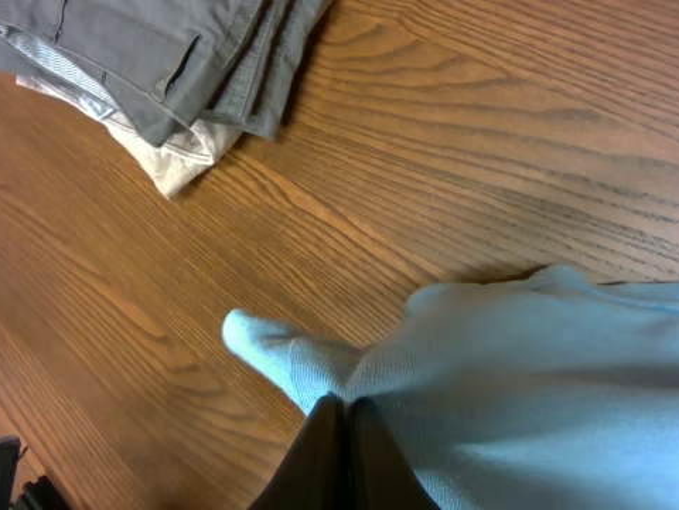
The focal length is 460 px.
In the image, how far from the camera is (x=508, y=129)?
0.871 feet

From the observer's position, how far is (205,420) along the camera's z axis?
0.36m

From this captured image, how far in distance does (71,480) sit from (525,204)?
0.46 meters

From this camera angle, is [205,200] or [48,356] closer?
[205,200]

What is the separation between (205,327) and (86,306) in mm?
141

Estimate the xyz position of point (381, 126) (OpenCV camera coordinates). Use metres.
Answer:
(0.027, -0.084, 0.300)

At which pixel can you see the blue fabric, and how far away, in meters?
(575, 383), 0.210 meters

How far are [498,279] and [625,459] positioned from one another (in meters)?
0.11

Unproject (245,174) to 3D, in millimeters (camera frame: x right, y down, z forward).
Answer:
(-71, -60, 347)

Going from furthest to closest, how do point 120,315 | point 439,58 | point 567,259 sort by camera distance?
1. point 120,315
2. point 439,58
3. point 567,259

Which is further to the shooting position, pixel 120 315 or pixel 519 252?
pixel 120 315

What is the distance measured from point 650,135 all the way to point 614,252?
63mm

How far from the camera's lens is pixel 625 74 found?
24.0 cm

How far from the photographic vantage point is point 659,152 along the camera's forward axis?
23.3 centimetres

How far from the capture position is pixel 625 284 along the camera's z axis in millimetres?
236

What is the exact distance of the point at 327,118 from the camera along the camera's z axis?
1.042ft

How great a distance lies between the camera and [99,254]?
41.5 centimetres

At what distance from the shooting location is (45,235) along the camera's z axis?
1.478 feet
